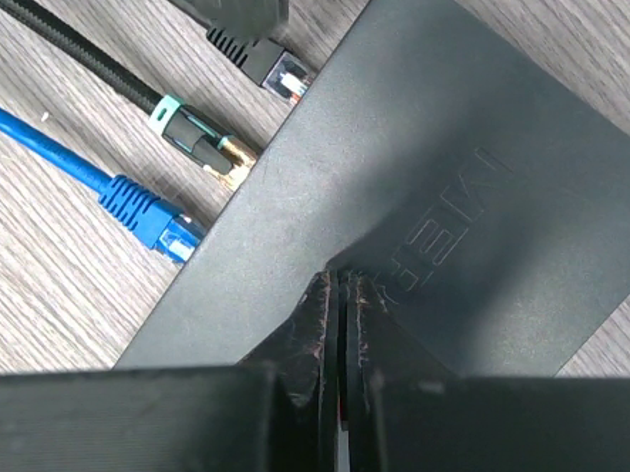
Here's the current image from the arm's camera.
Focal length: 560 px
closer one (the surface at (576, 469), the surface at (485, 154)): the surface at (576, 469)
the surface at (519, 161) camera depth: 0.137 m
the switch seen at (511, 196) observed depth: 0.139 m
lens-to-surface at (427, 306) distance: 0.148 m
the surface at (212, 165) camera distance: 0.156 m
